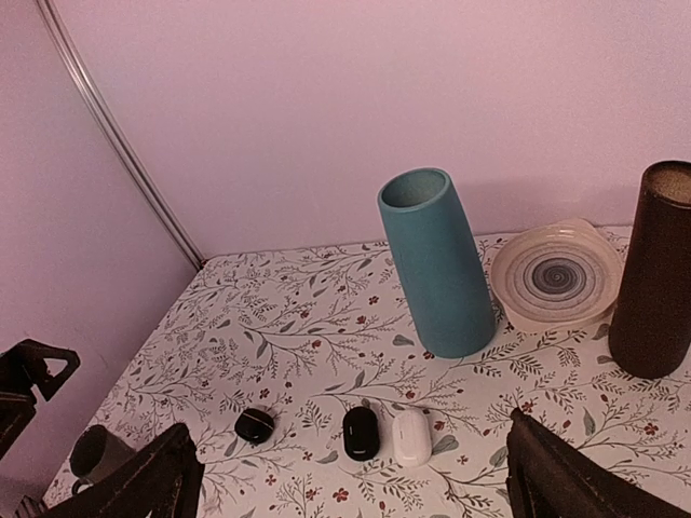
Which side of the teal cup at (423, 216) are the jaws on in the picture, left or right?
Left

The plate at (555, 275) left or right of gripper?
Right

